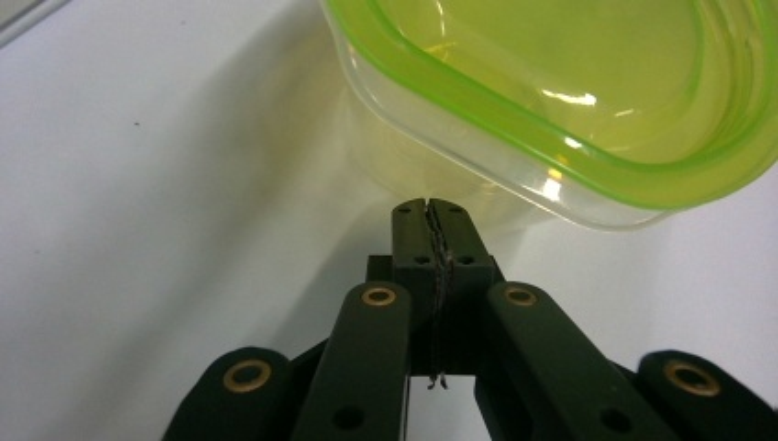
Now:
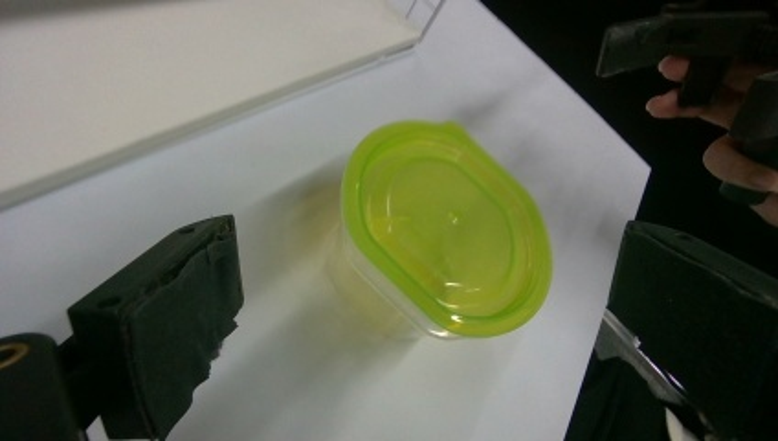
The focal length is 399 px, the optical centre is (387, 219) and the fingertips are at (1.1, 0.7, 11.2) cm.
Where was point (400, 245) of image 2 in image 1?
[465, 52]
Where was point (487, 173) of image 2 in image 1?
out of view
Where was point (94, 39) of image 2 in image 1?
out of view
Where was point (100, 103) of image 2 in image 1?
out of view
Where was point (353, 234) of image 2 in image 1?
[364, 47]
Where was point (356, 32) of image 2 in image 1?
out of view
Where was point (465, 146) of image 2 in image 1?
out of view
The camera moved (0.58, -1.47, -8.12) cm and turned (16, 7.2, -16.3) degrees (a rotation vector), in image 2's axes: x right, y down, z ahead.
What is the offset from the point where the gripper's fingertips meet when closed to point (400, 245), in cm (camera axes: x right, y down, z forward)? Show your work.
Match in image 1: (465, 52)
Lens distortion: small
With the camera's turn undone = (465, 52) rotated by (-16, -7.2, 16.3) degrees = (436, 192)
Shift in y = 192 - 245 = -53 px
Pixels from centre = 192 - 219 = -27 px
Depth = (focal length × move down - pixels from centre × move ahead) / shift = (399 × (-1.47) - (-27) × (-8.12)) / (-53) = (-586.53 - 219.24) / (-53) = -805.77 / (-53) = 15.2 cm
Right of the camera = (x - centre x) × depth / focal length = (400 - 387) × 15.2 / 399 = 0.5 cm
Down from the camera = (y - centre y) × depth / focal length = (245 - 219) × 15.2 / 399 = 1.0 cm
Offset = (right, down, depth) - fingertips = (0.5, 1.0, 15.2) - (1.1, 0.7, 11.2) = (-0.6, 0.3, 4.0) cm
Between the fingers? no
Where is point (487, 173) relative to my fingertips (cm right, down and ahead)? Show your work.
Match in image 1: out of view, so can't triangulate
Depth by eye ≈ 19.8 cm
Right of the camera = (x - centre x) × depth / focal length = (487 - 387) × 19.8 / 399 = 5.0 cm
Down from the camera = (y - centre y) × depth / focal length = (173 - 219) × 19.8 / 399 = -2.3 cm
Offset = (right, down, depth) - fingertips = (5.0, -2.3, 19.8) - (1.1, 0.7, 11.2) = (3.9, -3.0, 8.6) cm
Between the fingers? no
